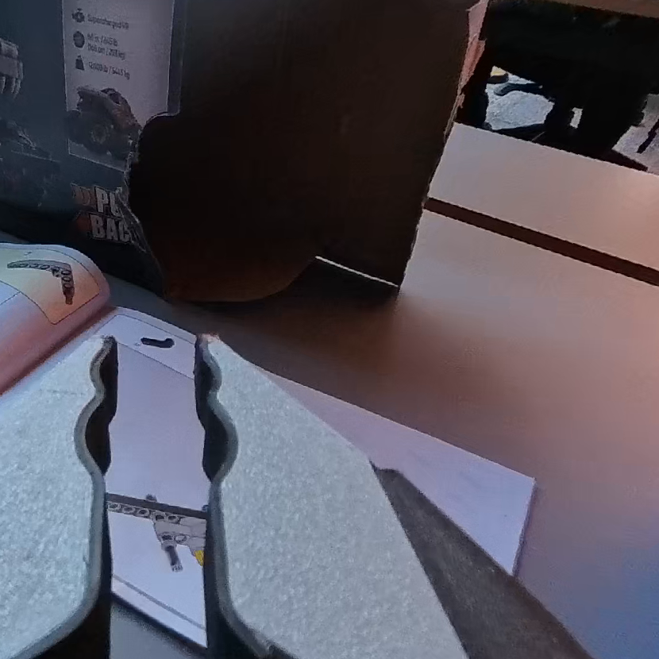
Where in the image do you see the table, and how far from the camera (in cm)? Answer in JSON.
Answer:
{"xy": [593, 383], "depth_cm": 32.6}

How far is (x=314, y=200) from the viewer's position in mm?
330

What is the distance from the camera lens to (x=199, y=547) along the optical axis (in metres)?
0.200

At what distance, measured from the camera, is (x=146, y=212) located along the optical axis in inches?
11.79

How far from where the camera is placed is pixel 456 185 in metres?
0.492

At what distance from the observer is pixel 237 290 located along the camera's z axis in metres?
0.318

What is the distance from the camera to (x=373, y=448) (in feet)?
0.847

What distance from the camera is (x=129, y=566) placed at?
187 mm

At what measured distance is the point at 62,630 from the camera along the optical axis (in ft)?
0.202
